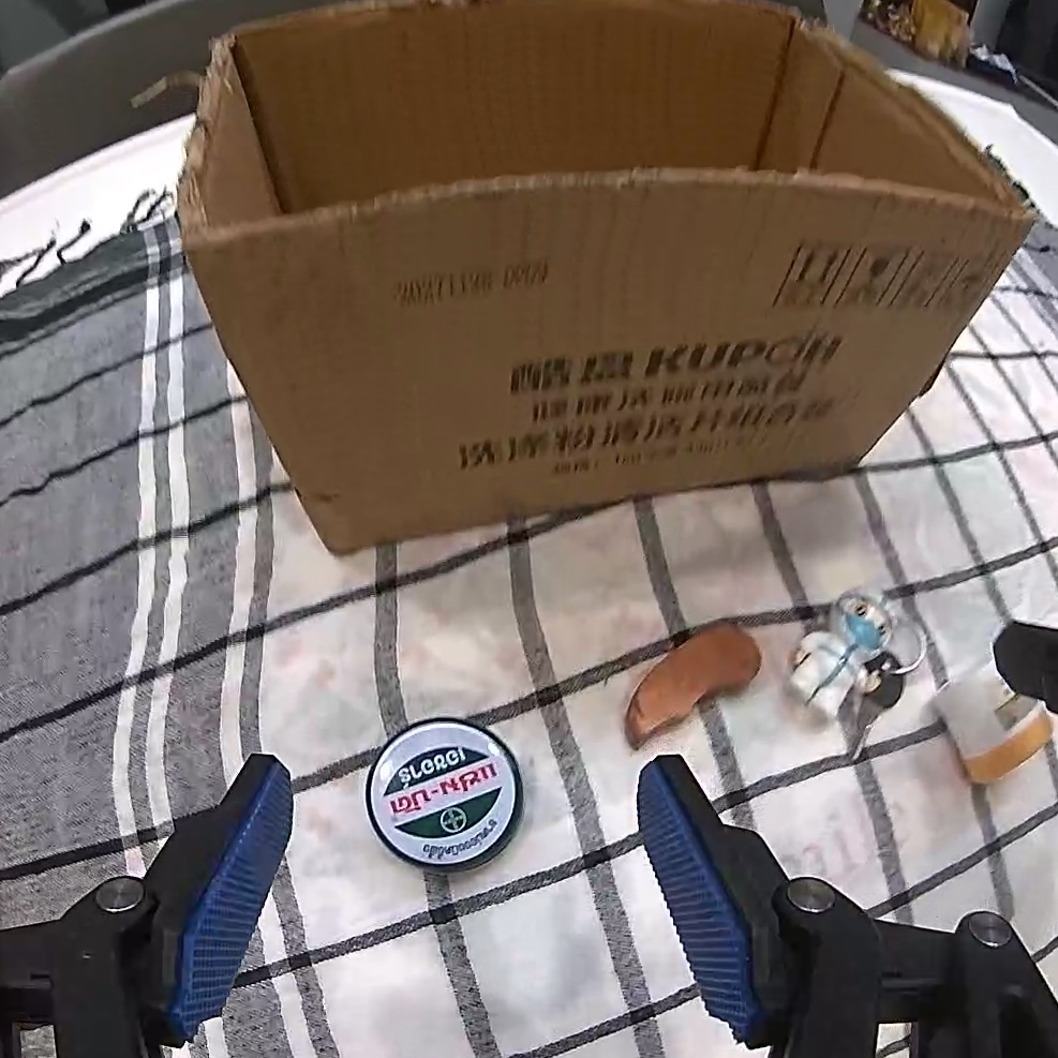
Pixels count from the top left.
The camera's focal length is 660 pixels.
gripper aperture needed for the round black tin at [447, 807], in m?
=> Approx. 0.049m
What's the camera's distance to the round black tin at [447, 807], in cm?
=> Approx. 19.3cm
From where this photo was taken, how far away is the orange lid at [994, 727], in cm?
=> Approx. 17.2cm
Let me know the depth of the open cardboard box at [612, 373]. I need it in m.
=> Approx. 0.168m
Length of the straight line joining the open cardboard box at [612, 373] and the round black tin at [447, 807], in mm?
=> Approx. 134mm
